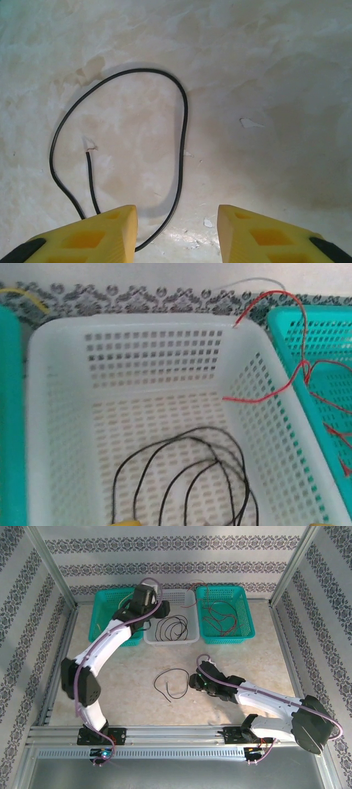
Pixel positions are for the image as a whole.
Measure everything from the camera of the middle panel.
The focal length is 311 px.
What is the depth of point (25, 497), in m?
0.233
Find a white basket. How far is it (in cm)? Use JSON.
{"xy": [133, 323], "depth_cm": 34.7}
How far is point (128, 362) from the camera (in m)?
0.383
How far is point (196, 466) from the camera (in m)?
0.387
